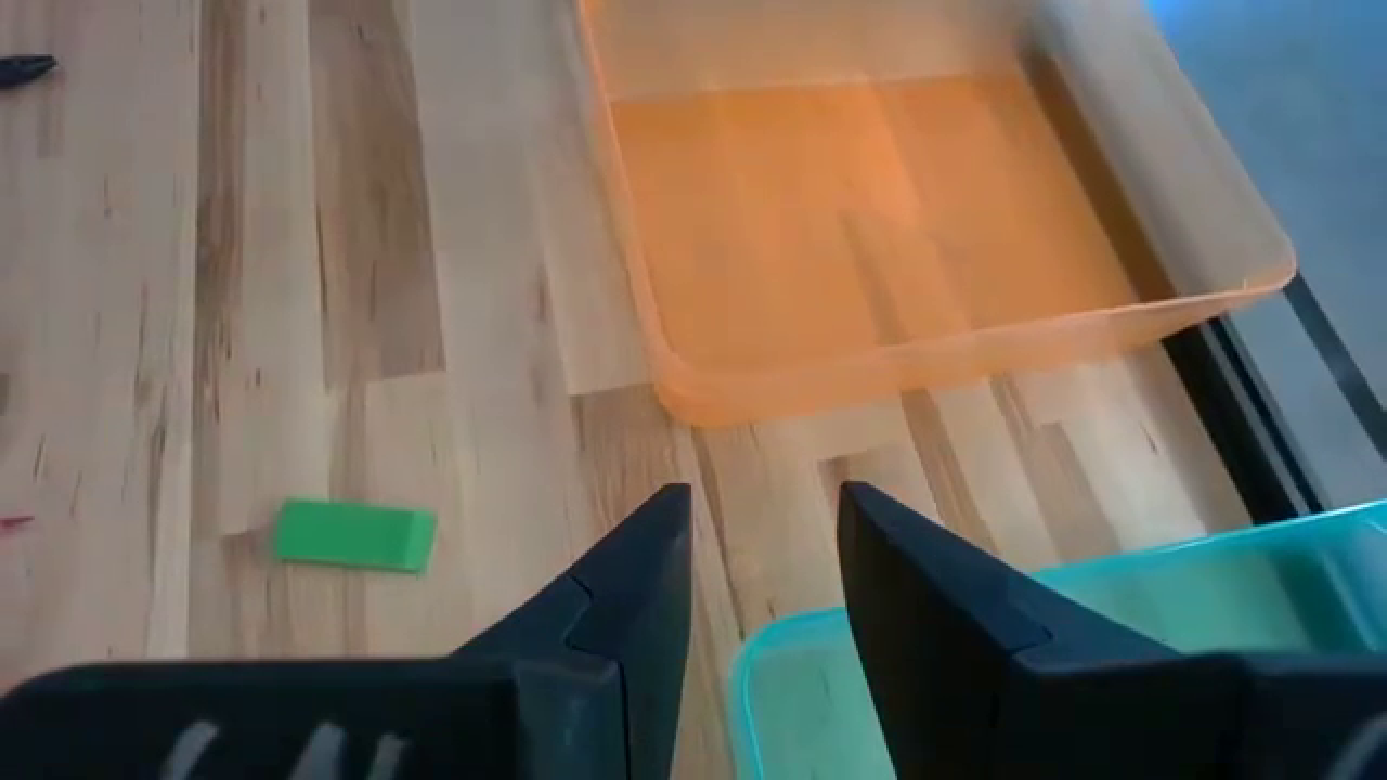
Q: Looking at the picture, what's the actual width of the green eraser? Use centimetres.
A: 2.2 cm
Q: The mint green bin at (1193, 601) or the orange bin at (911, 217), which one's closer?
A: The mint green bin
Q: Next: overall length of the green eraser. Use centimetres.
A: 5.2 cm
